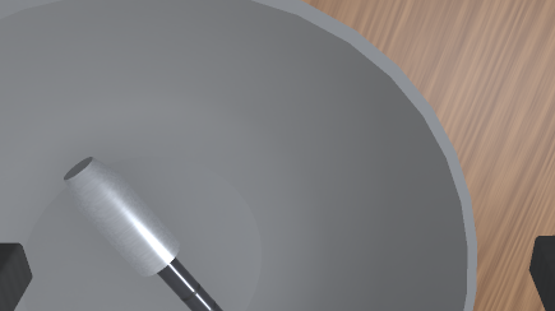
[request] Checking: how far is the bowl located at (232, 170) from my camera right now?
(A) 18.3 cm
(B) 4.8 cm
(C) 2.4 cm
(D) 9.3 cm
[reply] A
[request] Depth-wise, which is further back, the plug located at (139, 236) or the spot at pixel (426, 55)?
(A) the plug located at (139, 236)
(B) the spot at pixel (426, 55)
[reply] B
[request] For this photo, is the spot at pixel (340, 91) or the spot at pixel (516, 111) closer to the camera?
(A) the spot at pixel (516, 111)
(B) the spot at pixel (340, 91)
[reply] B
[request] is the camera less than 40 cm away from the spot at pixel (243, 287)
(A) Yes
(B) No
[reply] A
